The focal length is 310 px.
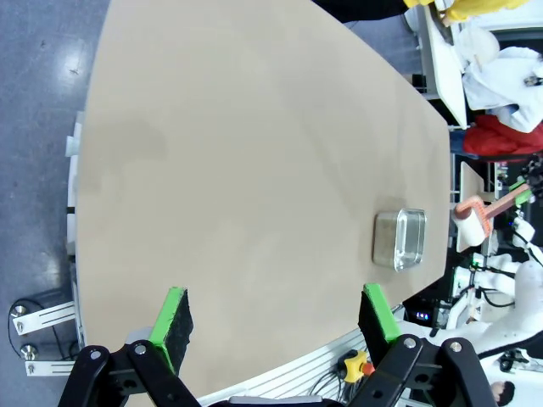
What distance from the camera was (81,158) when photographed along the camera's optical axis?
0.236 metres

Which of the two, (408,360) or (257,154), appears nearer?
(408,360)

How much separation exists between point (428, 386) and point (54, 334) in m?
1.185

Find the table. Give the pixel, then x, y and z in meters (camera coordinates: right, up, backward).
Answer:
[254,170], at (-0.019, 0.047, -0.377)

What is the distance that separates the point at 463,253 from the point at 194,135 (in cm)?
215.0

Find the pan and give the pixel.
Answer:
(400, 239)

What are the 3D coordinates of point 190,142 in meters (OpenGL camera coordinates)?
(-0.084, 0.070, -0.313)

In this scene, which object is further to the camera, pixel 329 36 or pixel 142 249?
pixel 329 36

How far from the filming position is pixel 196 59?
0.310 meters

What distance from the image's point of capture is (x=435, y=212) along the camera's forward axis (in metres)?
0.917

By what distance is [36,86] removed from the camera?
783 millimetres

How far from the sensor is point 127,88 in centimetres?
26.0

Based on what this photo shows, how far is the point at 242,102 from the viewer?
35.8 cm

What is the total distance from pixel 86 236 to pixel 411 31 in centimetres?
324.0

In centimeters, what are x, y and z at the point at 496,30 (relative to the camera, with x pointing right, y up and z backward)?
(215.6, 169.7, -198.9)

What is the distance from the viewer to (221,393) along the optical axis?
51.5cm

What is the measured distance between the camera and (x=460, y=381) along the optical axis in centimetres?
7.5

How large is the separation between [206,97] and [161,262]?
185 mm

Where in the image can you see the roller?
(473, 221)

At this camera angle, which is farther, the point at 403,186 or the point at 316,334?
the point at 403,186
